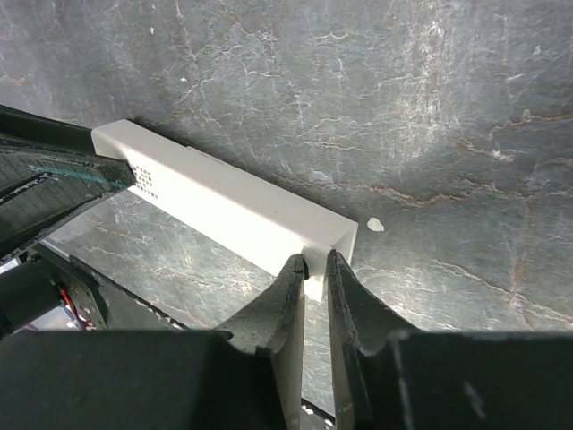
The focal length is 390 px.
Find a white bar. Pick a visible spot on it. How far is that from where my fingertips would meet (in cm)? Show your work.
Where the fingertips would meet: at (315, 260), depth ≈ 14.9 cm
White bar: at (267, 224), depth ≈ 15.4 cm
Ahead = object depth - fingertip depth = 15.4 - 14.9 = 0.5 cm
Right of the fingertips ≈ -1.9 cm
Down from the fingertips ≈ -1.4 cm
Distance = √(ahead² + right² + down²) = √(0.5² + (-1.9)² + (-1.4)²) = 2.4 cm
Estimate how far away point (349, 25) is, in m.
0.124
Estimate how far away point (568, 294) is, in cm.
12.3
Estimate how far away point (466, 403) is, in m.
0.030
